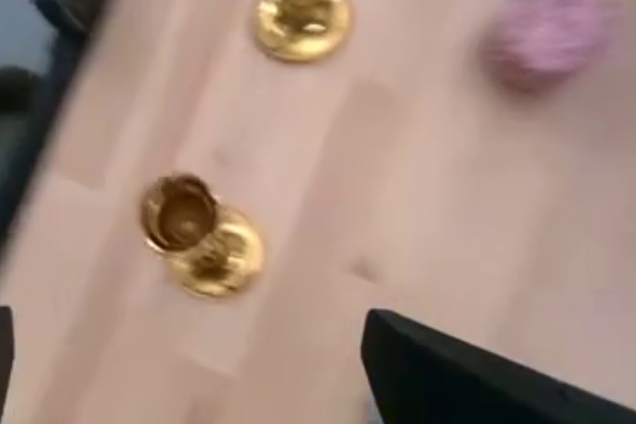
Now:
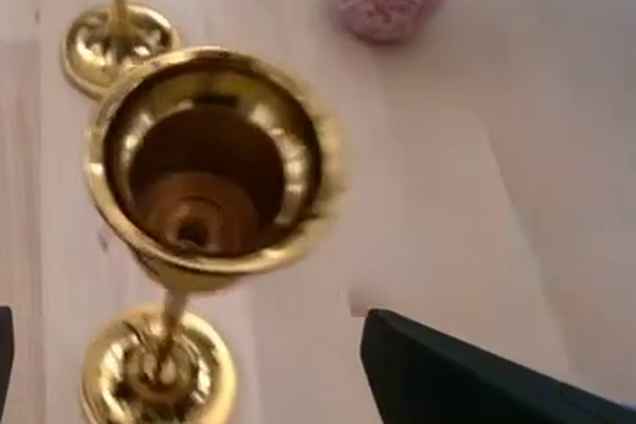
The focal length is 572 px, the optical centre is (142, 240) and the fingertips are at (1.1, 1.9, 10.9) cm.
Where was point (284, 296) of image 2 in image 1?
[312, 241]
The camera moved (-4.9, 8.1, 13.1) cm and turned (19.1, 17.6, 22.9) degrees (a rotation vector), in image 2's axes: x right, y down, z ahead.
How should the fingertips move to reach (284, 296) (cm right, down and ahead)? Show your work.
In image 1: (312, 241)
Lens distortion: small
Corrected for the turn = (312, 241) rotated by (-19.1, -17.6, -22.9) degrees = (163, 398)
Shift in x = 163 − 284 = -121 px
Pixels from centre = 163 − 142 = 21 px
Depth = (focal length × move right − pixels from centre × move ahead) / shift = (572 × (-4.9) − 21 × 13.1) / (-121) = (-2802.8 − 275.1) / (-121) = -3077.9 / (-121) = 25.4 cm
Right of the camera = (x − centre x) × depth / focal length = (284 − 142) × 25.4 / 572 = 6.3 cm
Down from the camera = (y − centre y) × depth / focal length = (296 − 240) × 25.4 / 572 = 2.5 cm
Offset = (right, down, depth) − fingertips = (6.3, 2.5, 25.4) − (1.1, 1.9, 10.9) = (5.2, 0.6, 14.5) cm
Between the fingers? no
